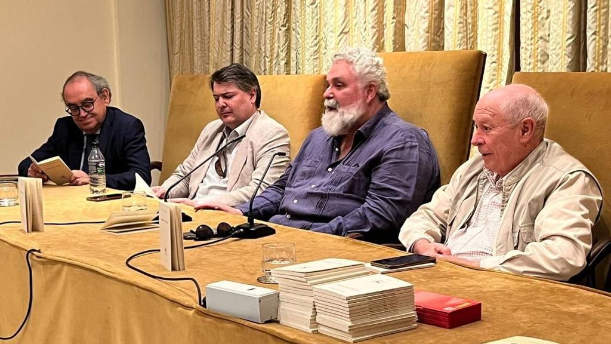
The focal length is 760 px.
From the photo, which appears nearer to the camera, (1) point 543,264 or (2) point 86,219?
(1) point 543,264

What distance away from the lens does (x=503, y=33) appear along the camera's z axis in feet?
10.3

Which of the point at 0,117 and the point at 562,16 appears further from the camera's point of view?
the point at 0,117

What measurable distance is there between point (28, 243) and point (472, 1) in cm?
206

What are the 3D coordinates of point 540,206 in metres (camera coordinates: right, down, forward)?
(0.67, 0.10, 2.19)

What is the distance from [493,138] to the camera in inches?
89.5

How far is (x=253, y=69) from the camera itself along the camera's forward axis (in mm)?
4543

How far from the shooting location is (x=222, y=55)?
474cm

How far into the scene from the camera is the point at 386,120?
282 cm

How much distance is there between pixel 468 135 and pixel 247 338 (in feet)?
5.52

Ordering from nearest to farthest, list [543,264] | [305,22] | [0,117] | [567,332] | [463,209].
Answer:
[567,332], [543,264], [463,209], [305,22], [0,117]

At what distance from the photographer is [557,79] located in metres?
2.53

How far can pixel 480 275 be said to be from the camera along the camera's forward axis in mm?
1737

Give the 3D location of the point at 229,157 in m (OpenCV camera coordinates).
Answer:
(-0.35, -0.06, 3.52)

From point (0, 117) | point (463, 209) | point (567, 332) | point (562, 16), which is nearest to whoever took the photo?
point (567, 332)

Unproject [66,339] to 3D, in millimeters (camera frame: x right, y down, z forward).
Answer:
(-613, 429, 1963)

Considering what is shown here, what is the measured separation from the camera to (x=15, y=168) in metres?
4.96

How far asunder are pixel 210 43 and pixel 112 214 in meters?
2.65

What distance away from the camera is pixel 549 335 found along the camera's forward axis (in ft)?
4.35

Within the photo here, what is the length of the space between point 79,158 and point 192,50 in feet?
4.80

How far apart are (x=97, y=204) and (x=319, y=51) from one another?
1.67 metres

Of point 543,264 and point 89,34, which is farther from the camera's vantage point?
point 89,34

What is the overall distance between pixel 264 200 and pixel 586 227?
4.57 feet
